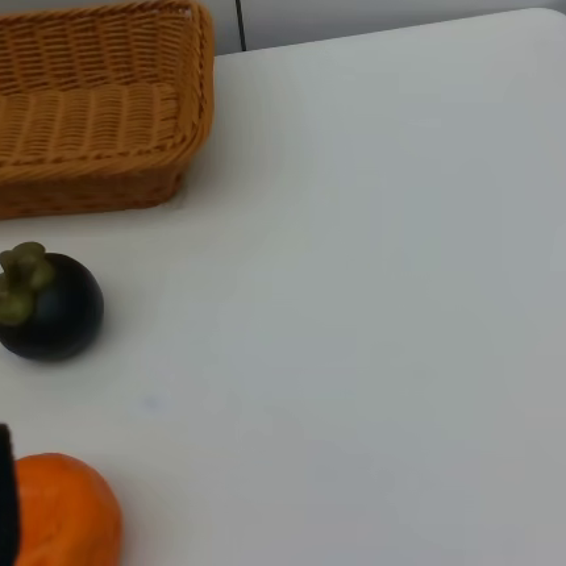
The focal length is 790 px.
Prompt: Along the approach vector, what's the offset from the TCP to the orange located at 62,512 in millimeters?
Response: 189 millimetres

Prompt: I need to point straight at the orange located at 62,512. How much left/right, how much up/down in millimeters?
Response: Left by 97 millimetres; down by 169 millimetres

